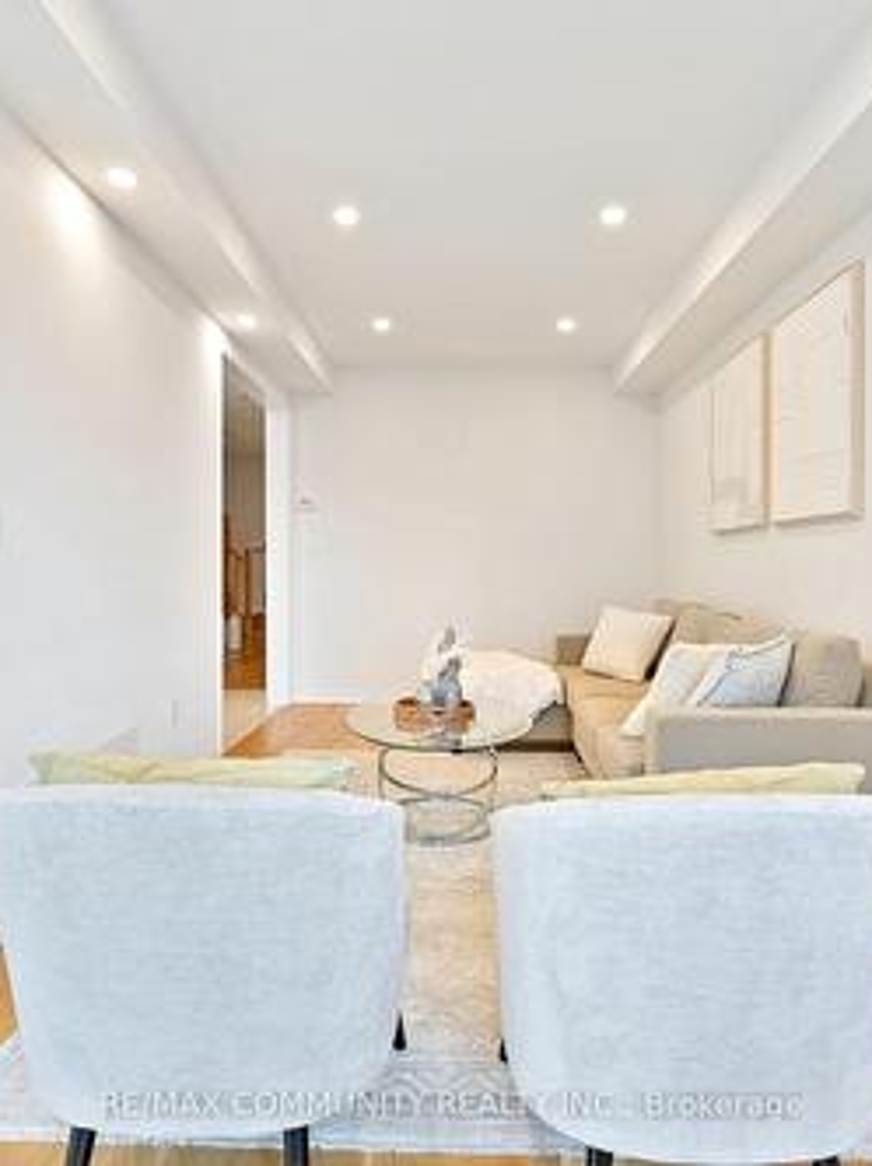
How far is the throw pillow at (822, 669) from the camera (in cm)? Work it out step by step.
Edge pixels: (788, 670), (863, 670)
Physical size ~ 25.9 cm
Size in the image = 863 - 788 = 75 px
Focal length ~ 930 px
Distance from the camera = focal length * physical size / size in the image = 930 * 25.9 / 75 = 321.2 cm
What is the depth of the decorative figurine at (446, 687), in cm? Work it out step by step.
Edge pixels: (444, 657), (446, 712)
Physical size ~ 23.8 cm
Size in the image = sqrt((446 - 444)**2 + (712 - 657)**2) = 55 px
Distance from the camera = focal length * physical size / size in the image = 930 * 23.8 / 55 = 402.4 cm
